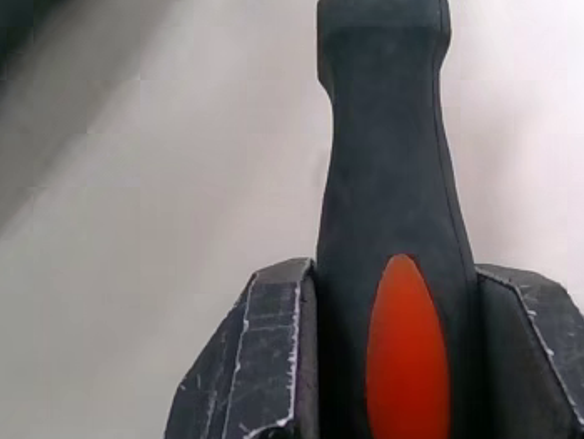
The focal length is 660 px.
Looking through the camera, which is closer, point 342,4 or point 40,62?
point 342,4

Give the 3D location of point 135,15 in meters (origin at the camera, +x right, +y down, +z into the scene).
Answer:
(-0.033, -0.043, 0.145)

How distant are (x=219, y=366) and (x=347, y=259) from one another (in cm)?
2.4

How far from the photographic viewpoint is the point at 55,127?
13.6 centimetres

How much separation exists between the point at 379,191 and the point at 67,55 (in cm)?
8.6

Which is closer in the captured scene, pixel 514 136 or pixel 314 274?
pixel 314 274

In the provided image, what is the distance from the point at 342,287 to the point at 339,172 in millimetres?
17

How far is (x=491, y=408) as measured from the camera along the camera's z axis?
0.077 m

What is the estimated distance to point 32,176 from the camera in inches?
5.19

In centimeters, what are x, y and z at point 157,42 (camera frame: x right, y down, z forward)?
(-2.8, -3.7, 14.2)

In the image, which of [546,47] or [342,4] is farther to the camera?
[546,47]

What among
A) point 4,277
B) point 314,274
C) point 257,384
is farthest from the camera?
point 4,277

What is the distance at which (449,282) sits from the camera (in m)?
0.081

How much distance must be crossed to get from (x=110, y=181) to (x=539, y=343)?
0.091m

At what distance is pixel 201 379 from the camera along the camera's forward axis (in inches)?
2.65

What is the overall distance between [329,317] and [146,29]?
88mm

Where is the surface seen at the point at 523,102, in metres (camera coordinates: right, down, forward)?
(0.048, -0.024, 0.136)

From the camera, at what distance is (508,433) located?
7.0cm

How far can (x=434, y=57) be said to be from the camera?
0.314 feet

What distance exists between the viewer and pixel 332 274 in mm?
84

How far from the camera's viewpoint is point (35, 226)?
12.8 centimetres

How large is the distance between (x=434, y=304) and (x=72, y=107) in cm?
9.1

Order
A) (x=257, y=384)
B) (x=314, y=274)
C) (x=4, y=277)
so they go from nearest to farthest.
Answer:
(x=257, y=384) < (x=314, y=274) < (x=4, y=277)
